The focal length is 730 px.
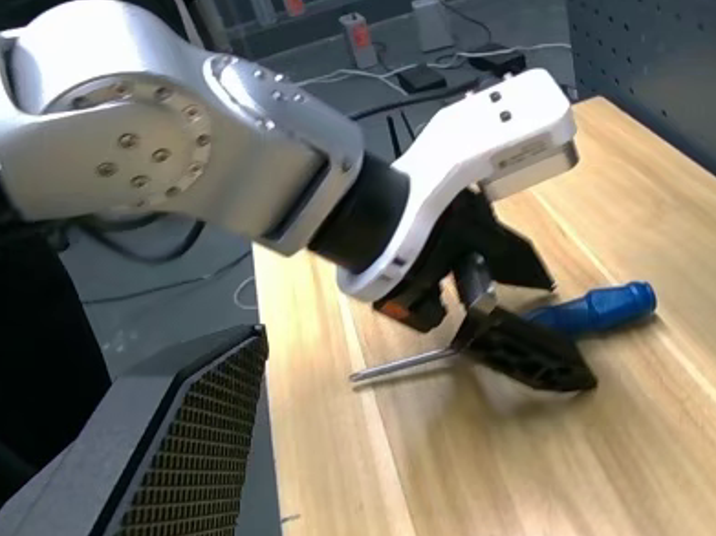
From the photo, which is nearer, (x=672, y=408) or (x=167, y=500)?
(x=167, y=500)

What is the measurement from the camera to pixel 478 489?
30.0 cm

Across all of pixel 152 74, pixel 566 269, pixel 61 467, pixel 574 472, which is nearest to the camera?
pixel 61 467

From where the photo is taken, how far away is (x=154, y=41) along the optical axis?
24.6cm

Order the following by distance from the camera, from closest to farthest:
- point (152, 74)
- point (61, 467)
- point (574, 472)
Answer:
point (61, 467) < point (152, 74) < point (574, 472)

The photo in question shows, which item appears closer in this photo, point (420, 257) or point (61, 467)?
point (61, 467)

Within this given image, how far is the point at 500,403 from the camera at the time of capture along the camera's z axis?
0.334 meters

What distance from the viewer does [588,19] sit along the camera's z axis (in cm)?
58.1

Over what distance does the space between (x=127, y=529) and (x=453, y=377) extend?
0.304 meters

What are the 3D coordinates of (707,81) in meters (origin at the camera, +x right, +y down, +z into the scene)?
(0.217, -0.117, 0.428)

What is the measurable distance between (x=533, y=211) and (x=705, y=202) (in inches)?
4.17

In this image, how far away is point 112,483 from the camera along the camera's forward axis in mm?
65

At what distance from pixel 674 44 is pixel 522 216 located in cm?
15.3

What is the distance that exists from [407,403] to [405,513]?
0.063 metres

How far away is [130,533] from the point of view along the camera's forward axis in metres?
0.065

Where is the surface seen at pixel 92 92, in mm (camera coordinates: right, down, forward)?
(-81, -54, 231)

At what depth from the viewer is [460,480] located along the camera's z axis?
307mm

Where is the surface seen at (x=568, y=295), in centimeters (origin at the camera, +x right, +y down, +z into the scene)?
(11.4, 1.5, 38.2)

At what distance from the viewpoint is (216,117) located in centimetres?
25.3

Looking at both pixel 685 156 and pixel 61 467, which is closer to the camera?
pixel 61 467

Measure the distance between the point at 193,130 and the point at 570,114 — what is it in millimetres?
151

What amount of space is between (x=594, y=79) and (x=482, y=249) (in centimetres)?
34.8

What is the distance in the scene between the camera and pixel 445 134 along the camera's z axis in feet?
1.031
